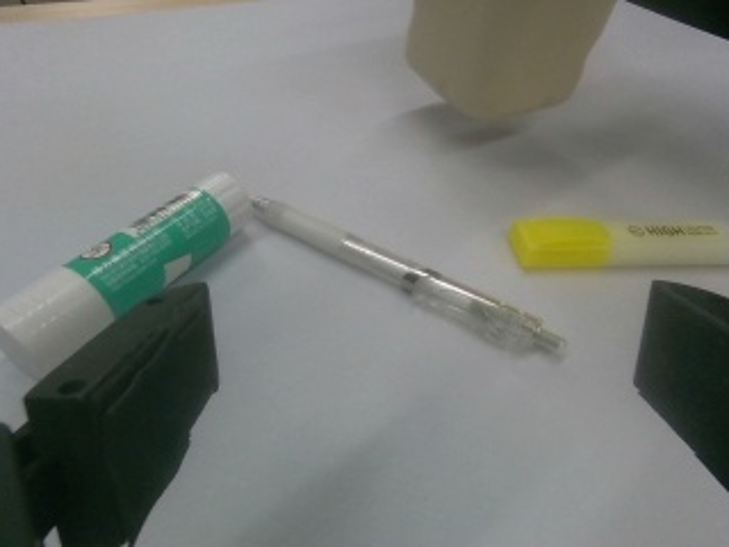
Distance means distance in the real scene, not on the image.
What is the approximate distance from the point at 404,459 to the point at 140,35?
0.34 meters

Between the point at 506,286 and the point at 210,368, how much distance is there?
15.0cm

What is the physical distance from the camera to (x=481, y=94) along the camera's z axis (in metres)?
0.25

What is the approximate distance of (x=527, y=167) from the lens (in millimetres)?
279

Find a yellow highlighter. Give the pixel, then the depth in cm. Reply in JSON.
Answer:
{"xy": [627, 242], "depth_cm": 21.8}

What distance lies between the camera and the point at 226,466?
0.470 feet

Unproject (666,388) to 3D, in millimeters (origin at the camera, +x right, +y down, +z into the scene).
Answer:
(52, 20, 83)

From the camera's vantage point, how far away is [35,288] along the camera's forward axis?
0.15 m

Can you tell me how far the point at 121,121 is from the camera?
266 mm

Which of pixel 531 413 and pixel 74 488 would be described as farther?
pixel 531 413

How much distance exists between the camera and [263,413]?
0.511ft

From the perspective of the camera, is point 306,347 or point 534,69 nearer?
point 306,347

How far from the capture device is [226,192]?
0.20 m

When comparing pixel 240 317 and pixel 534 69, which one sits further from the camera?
pixel 534 69

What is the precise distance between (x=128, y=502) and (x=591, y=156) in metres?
0.31

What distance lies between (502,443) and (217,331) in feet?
0.34

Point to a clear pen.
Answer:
[408, 274]

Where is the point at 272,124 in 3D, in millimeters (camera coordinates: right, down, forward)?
(-52, -85, 281)

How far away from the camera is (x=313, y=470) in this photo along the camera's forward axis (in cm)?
14.5
